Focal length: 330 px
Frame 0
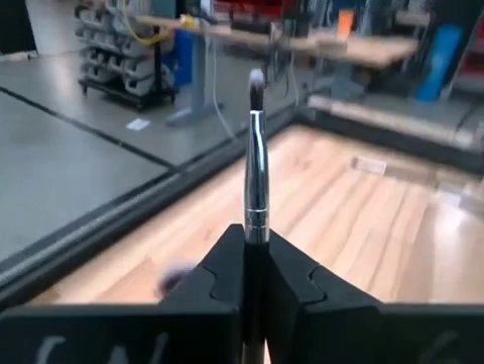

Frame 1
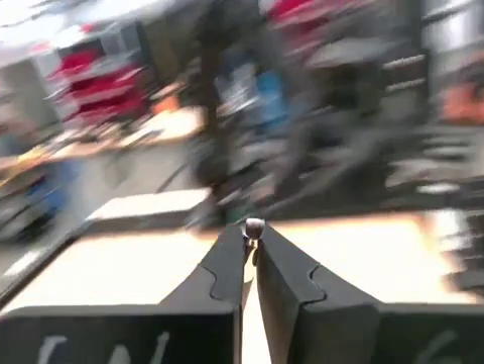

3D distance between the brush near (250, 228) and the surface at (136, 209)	0.74 m
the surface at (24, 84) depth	3.22 m
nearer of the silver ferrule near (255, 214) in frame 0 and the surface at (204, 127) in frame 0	the silver ferrule near (255, 214) in frame 0
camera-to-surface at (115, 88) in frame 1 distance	3.68 m
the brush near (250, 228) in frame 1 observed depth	0.11 m
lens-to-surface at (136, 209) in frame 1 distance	0.79 m
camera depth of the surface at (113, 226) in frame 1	0.74 m
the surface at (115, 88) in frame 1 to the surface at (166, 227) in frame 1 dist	3.47 m
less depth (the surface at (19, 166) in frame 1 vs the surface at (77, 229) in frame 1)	the surface at (77, 229) in frame 1
